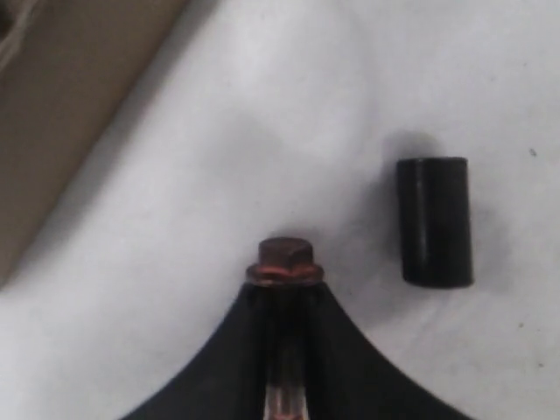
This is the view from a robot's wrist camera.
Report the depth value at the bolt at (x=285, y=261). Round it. Around 0.11 m.
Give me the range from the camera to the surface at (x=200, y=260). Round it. Around 0.14 m.
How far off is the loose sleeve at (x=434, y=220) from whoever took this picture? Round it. Around 0.12 m.
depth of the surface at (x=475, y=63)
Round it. Around 0.13 m.
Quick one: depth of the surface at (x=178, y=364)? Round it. Around 0.14 m.
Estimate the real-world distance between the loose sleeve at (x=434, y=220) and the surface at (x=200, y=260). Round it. Around 0.07 m.
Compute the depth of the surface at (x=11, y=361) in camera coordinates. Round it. Around 0.14 m.
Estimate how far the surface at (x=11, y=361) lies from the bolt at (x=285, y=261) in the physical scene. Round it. Around 0.10 m.
